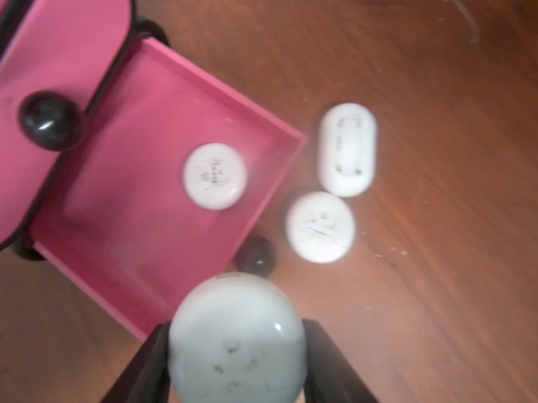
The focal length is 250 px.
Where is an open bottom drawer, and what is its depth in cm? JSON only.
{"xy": [135, 231], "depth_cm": 21.8}
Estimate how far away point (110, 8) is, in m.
0.159
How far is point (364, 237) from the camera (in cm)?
19.4
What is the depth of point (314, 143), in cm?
20.9
